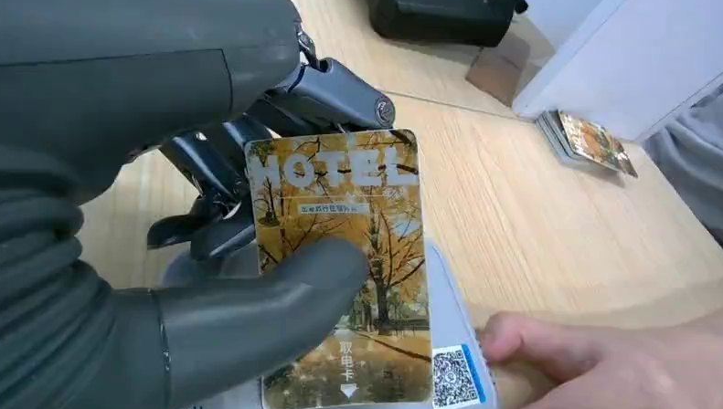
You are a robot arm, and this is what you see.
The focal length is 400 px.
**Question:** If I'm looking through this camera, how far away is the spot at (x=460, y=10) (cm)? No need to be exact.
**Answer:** 34

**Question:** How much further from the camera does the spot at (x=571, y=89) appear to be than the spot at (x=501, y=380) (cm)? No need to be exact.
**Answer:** 15

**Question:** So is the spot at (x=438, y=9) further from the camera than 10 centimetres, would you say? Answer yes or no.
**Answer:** Yes.

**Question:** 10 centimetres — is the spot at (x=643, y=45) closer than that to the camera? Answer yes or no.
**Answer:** No.

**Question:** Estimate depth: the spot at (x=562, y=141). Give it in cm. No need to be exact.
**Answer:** 34

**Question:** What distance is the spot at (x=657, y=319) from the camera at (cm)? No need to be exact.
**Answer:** 27

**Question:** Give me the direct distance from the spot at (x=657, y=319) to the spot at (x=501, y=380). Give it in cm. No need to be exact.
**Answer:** 16

